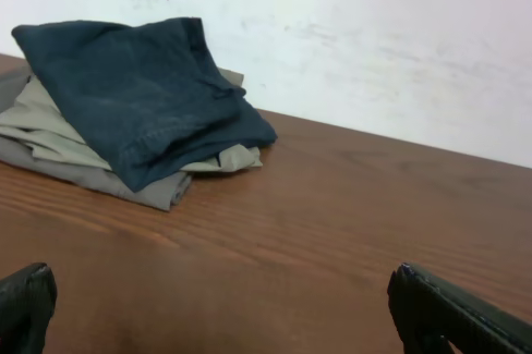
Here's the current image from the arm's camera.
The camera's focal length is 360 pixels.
Input: How far is the navy cloth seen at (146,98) displaced sideways from the gripper fingers? No need to be exact.
Output: Left by 0.09 metres
Input: What is the depth gap between the gripper fingertips and the navy cloth, along the approach direction only? No need to be exact.
Output: About 0.33 metres
